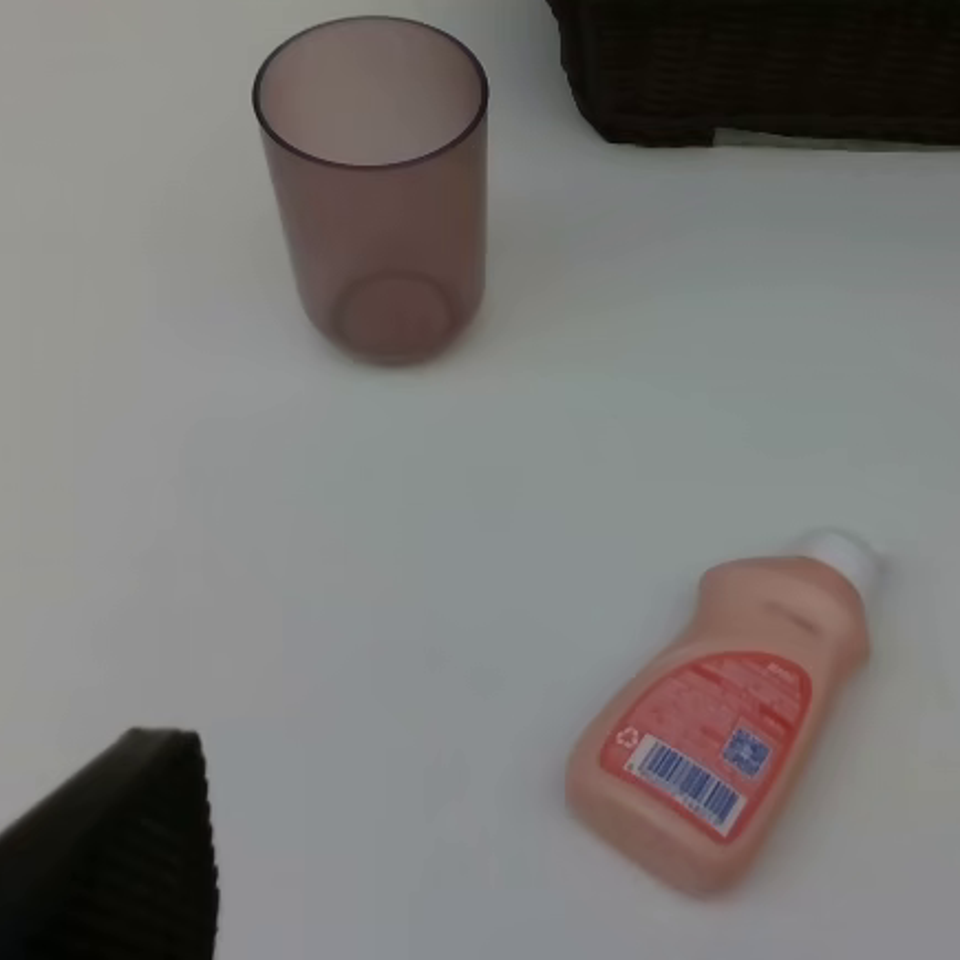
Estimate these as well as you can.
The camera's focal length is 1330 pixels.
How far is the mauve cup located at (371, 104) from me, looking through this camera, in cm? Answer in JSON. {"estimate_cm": 43.7}
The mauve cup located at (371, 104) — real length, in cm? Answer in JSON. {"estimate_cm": 11.1}
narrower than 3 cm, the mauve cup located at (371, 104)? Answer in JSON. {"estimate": false}
